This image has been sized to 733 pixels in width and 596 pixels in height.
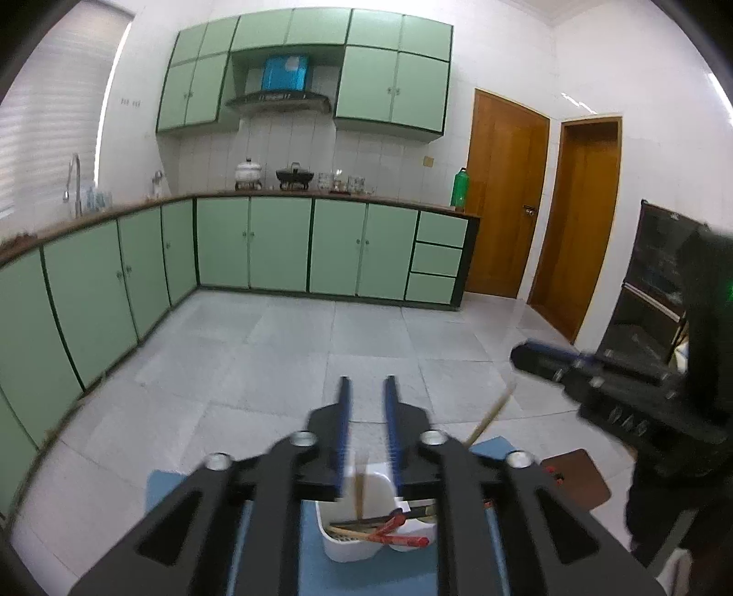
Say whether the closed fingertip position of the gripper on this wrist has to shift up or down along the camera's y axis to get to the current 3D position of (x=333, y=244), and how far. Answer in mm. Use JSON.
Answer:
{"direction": "up", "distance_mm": 495}

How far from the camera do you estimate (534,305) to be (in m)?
2.54

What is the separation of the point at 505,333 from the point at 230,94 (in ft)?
9.26

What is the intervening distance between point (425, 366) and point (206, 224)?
1774 mm

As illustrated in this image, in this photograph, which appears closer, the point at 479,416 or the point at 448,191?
the point at 479,416

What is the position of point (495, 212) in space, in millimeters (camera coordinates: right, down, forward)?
(1195, -926, 2296)

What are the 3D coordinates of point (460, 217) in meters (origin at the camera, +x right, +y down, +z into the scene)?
(0.660, -0.656, 1.810)

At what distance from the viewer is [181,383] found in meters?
1.06

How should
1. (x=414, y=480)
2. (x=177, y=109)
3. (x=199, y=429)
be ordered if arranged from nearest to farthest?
1. (x=414, y=480)
2. (x=199, y=429)
3. (x=177, y=109)

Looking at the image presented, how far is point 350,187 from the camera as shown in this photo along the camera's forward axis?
1.82 meters

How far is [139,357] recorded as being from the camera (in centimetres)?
111.9

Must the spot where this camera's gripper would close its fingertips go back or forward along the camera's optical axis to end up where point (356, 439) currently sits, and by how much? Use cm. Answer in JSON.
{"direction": "forward", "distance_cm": 84.8}

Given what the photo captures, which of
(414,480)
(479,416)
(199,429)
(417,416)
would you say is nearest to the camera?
(414,480)

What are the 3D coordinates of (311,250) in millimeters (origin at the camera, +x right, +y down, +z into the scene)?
(-379, -427, 1888)

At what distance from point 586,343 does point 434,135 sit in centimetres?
195.8

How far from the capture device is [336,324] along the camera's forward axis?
1754mm

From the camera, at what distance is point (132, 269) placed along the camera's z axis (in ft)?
3.54

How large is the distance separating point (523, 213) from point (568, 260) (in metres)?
0.63

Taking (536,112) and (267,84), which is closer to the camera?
(267,84)

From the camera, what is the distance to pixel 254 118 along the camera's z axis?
183.2 centimetres

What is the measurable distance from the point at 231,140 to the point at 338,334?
1.92 m

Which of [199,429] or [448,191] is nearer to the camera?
[199,429]

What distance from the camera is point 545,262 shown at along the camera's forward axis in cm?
235.3

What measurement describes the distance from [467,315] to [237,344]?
1658mm

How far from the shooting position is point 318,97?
4.827 feet

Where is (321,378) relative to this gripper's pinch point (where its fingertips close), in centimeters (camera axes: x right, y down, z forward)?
(-20.6, 27.7, 114.4)

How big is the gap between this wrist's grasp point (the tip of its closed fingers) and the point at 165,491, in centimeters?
36.0
